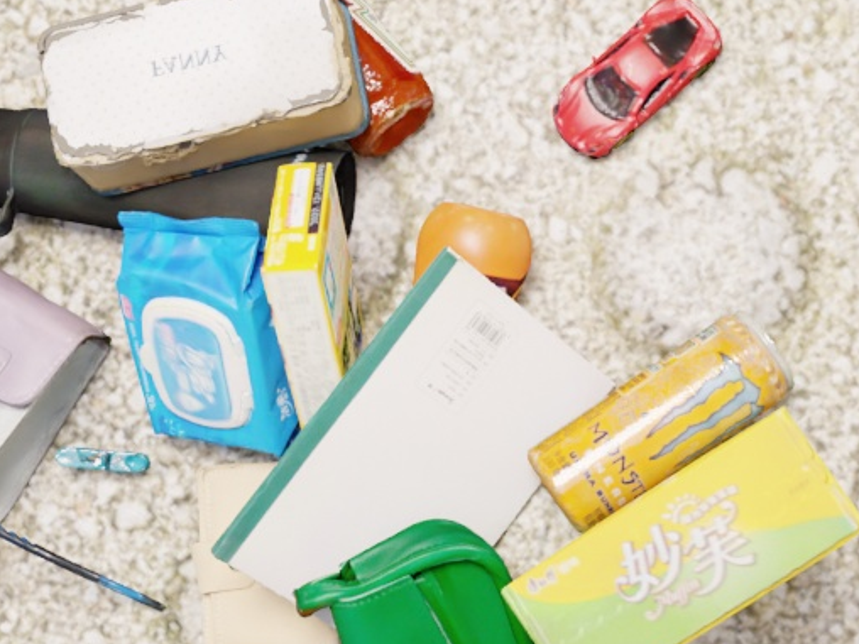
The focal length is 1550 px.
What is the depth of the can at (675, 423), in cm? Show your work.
Edges: (550, 497), (774, 347)
Physical size ≈ 15.1 cm
Size in the image = sqrt((774 - 550)^2 + (497 - 347)^2) = 270 px
Distance from the camera = focal length * physical size / size in the image = 1550 * 15.1 / 270 = 86.7 cm
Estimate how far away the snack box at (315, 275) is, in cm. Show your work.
Edges: (284, 165), (314, 415)
Physical size ≈ 13.8 cm
Size in the image = sqrt((314 - 284)^2 + (415 - 165)^2) = 252 px
Distance from the camera = focal length * physical size / size in the image = 1550 * 13.8 / 252 = 84.9 cm
